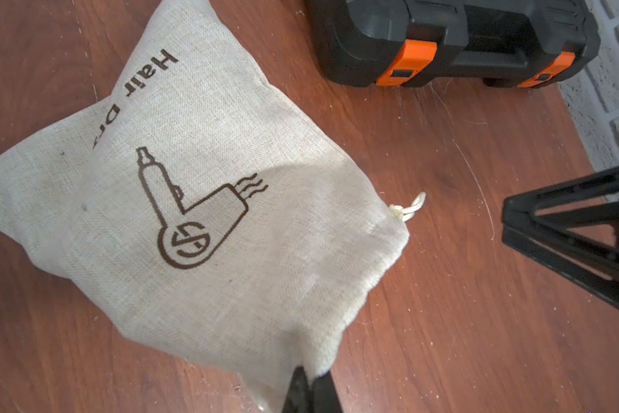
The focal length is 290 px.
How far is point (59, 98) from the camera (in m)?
0.207
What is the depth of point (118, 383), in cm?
18.4
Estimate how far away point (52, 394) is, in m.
0.172
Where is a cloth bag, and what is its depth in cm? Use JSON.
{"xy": [187, 199], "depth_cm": 15.7}
